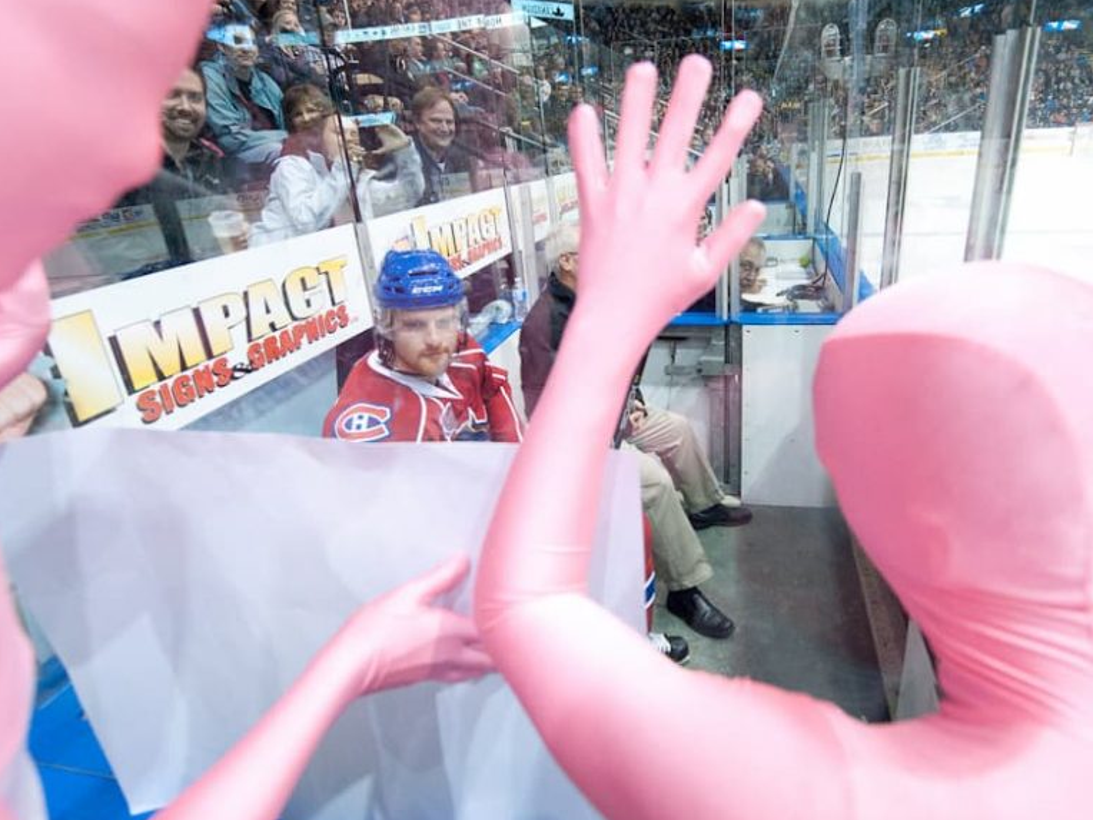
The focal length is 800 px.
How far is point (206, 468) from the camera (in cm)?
103.3
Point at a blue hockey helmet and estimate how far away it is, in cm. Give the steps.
Position in the image: (417, 281)
Edges: (375, 281), (462, 284)
Span in pixels = sqrt((462 - 375)^2 + (284 - 281)^2) = 87 px
Physical span: about 21.7 cm
Distance = focal length * physical span / span in pixels = 800 * 21.7 / 87 = 199.5 cm
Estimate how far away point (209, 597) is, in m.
1.100
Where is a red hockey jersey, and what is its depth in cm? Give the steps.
Position in the image: (425, 402)
Edges: (331, 408), (512, 399)
Span in pixels = sqrt((512 - 331)^2 + (408 - 399)^2) = 181 px
Physical span: about 45.8 cm
Distance = focal length * physical span / span in pixels = 800 * 45.8 / 181 = 202.4 cm
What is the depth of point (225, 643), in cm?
112.4
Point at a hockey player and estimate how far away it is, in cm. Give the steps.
Position in the image: (435, 379)
Edges: (375, 282), (673, 660)
Span in pixels = sqrt((673 - 375)^2 + (660 - 282)^2) = 481 px
Physical span: about 120.4 cm
Distance = focal length * physical span / span in pixels = 800 * 120.4 / 481 = 200.2 cm
